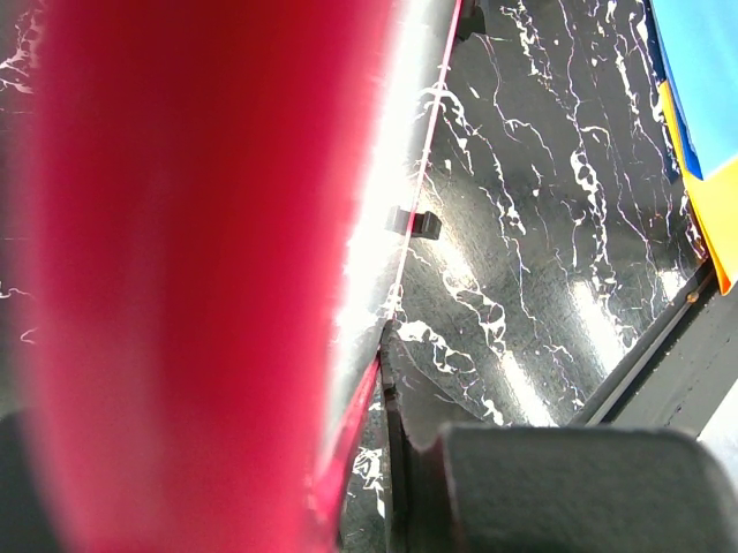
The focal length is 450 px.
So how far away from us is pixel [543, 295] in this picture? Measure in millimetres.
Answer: 379
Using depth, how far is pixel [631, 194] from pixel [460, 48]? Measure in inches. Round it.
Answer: 9
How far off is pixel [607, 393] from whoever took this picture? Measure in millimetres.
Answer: 430
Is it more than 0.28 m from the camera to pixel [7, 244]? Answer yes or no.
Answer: no
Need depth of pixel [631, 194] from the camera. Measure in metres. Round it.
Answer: 0.43
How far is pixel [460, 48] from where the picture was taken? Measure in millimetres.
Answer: 323
